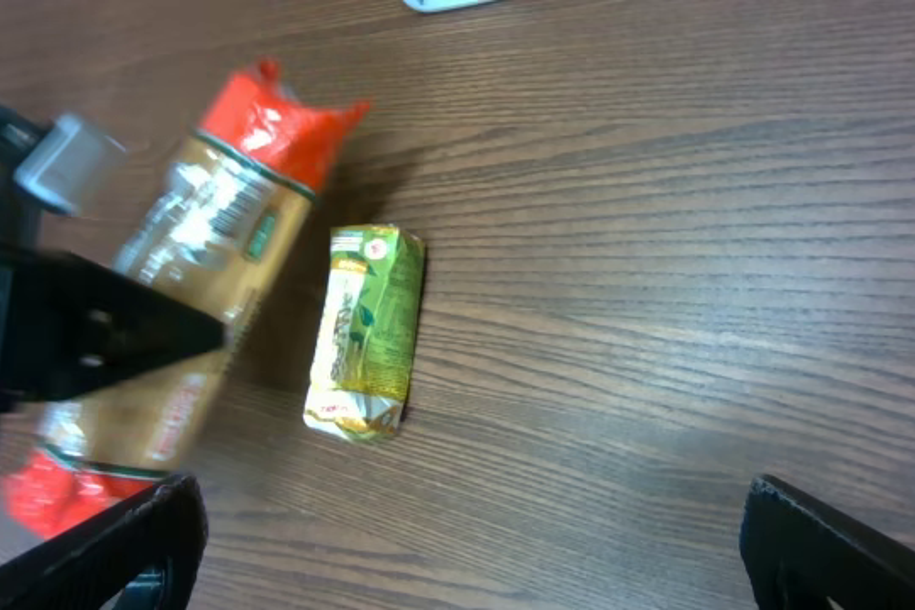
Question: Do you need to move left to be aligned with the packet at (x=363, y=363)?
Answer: yes

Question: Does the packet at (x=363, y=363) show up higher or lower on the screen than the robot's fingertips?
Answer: higher

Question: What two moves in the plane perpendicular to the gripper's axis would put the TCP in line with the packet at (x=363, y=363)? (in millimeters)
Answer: 69 to the left and 105 down

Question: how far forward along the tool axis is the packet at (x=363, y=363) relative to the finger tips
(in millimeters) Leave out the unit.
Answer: 222

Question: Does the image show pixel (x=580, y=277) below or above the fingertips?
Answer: above

